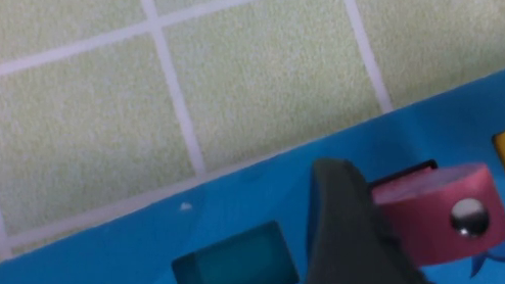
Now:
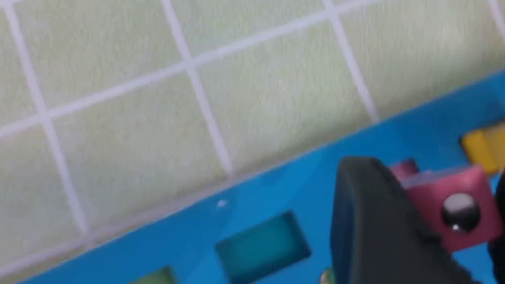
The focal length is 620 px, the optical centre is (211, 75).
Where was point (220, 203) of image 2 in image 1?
[183, 207]
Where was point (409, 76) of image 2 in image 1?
[432, 54]
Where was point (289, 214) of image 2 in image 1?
[274, 226]
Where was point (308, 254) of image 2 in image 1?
[295, 281]
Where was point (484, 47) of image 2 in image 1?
out of view
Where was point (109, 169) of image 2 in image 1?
[41, 153]
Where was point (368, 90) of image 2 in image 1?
[380, 69]
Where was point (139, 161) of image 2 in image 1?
[81, 146]
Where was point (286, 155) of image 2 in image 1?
[273, 147]
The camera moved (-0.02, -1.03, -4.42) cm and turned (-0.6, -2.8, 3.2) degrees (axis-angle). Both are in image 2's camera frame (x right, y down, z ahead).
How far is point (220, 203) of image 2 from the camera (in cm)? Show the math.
Same point in image 1: (183, 207)
Lens distortion: small
With the camera's turn undone = (183, 207) rotated by (0.6, 2.8, -3.2) degrees = (221, 201)
Disparity in y = 201 - 203 = -2 px, too small to triangulate
Depth by eye ≈ 18.9 cm
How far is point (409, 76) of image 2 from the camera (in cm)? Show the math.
Same point in image 1: (432, 54)
Lens distortion: small
With the camera's turn undone = (432, 54) rotated by (0.6, 2.8, -3.2) degrees = (465, 34)
Disparity in x = 465 - 409 = 56 px
Pixels from centre = 465 - 211 = 254 px
Depth = (focal length * move right - pixels from centre * move ahead) / disparity = (620 * (-0.02) - 254 * (-4.42)) / 56 = (-12.4 - (-1122.68)) / 56 = 1110.28 / 56 = 19.8 cm
